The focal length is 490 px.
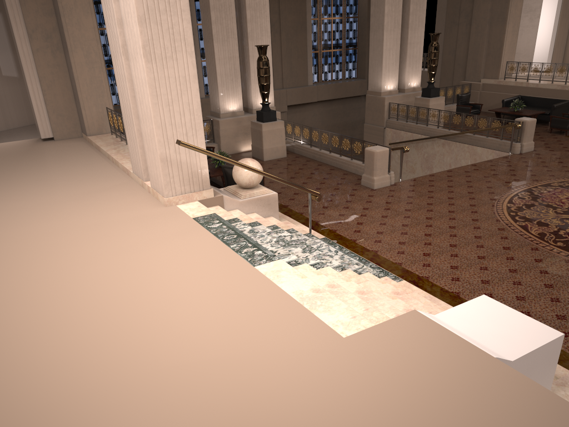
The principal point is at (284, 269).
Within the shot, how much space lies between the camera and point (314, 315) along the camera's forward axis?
4231mm

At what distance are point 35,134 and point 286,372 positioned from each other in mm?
15842

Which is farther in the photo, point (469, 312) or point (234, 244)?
point (234, 244)

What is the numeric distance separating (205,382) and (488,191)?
8367mm

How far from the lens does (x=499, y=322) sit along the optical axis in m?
4.28

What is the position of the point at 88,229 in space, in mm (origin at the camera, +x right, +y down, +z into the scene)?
(-2547, -523, 6347)

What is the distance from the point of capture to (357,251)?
25.1 ft

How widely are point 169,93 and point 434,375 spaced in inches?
197

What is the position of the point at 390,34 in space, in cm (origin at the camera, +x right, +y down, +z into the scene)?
(337, -744, 1551)

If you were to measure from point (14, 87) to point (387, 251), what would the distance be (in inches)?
623

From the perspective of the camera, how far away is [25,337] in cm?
413

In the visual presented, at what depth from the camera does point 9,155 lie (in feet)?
34.5

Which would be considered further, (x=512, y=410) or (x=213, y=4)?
(x=213, y=4)

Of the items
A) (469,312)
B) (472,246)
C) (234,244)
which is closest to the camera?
(469,312)

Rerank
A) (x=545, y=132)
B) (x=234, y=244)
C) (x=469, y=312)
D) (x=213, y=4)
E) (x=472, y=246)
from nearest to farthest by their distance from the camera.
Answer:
1. (x=469, y=312)
2. (x=234, y=244)
3. (x=472, y=246)
4. (x=213, y=4)
5. (x=545, y=132)

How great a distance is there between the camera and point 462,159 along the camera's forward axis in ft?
45.8

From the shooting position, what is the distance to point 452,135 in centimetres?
1409

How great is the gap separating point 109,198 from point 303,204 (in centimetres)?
381

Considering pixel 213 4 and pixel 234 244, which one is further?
pixel 213 4

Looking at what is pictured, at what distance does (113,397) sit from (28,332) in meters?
1.33

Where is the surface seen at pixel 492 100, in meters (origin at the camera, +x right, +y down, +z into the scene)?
(7.55, -6.15, 17.77)

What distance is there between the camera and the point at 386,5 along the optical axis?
15046mm

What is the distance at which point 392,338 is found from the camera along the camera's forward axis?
388 centimetres
